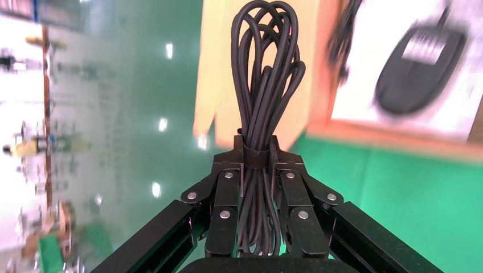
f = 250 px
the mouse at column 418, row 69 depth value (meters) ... 0.27
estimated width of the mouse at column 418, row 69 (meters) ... 0.06
